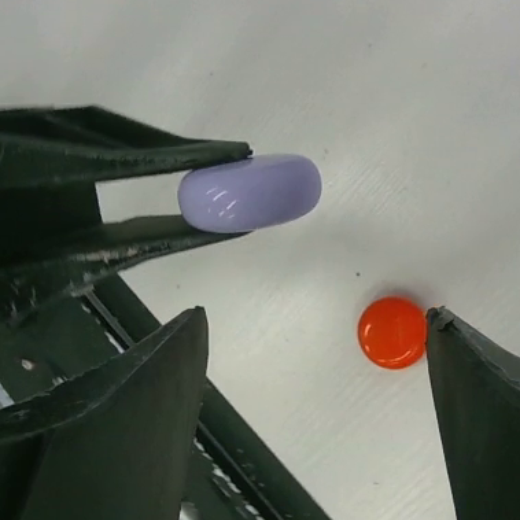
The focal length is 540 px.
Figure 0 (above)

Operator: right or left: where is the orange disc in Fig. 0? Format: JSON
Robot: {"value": "right"}
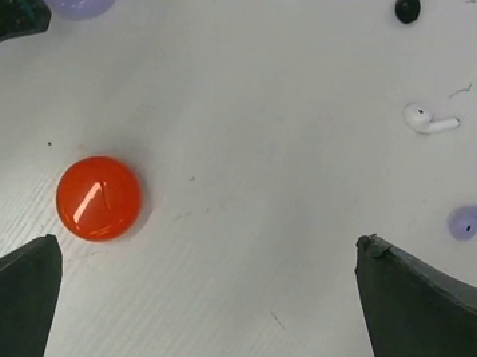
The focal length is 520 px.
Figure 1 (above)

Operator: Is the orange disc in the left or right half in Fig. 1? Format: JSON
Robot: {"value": "left"}
